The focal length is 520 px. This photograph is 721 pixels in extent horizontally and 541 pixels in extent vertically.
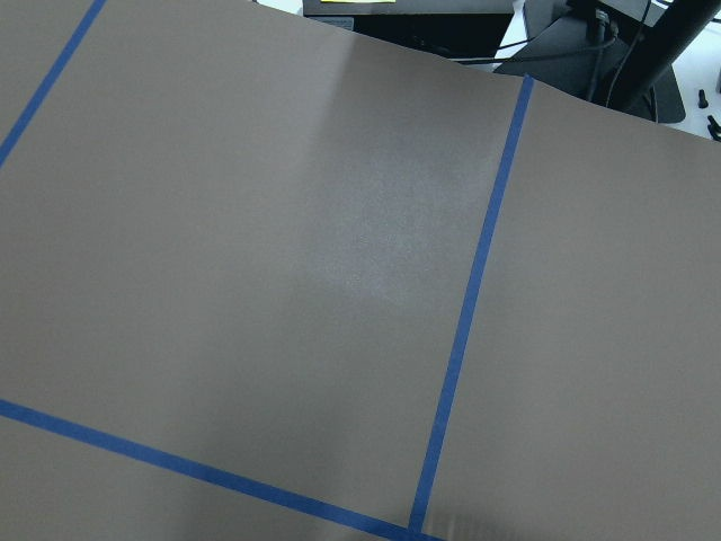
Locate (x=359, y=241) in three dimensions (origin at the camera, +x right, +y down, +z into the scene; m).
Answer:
(-0.001, -0.022, 0.423)

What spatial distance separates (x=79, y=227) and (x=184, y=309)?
10.9cm

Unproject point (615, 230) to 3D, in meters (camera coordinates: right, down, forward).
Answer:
(0.218, -0.033, 0.445)

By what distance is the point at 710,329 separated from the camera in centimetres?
42.3

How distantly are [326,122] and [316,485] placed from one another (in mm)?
295

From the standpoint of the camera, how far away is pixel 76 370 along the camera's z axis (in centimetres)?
37.5

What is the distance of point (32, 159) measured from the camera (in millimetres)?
424

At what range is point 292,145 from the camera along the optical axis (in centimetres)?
44.7

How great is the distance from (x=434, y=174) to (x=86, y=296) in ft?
0.968

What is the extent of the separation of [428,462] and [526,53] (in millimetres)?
446

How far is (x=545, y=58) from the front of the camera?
0.567m

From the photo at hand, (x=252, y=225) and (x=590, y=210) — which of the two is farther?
(x=590, y=210)

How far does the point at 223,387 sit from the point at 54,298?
0.145 metres

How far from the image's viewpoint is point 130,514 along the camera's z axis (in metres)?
0.348

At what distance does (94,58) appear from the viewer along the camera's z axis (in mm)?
459

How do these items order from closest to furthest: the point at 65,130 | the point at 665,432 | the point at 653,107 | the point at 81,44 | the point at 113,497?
1. the point at 113,497
2. the point at 665,432
3. the point at 65,130
4. the point at 81,44
5. the point at 653,107

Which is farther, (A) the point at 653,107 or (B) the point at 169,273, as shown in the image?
(A) the point at 653,107

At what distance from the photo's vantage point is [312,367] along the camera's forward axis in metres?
0.389

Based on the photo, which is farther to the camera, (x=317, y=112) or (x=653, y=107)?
(x=653, y=107)

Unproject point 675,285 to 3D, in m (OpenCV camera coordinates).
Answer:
(0.262, 0.014, 0.433)

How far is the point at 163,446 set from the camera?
14.31 inches

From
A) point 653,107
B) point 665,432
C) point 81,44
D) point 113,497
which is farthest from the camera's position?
point 653,107

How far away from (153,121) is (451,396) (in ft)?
1.097
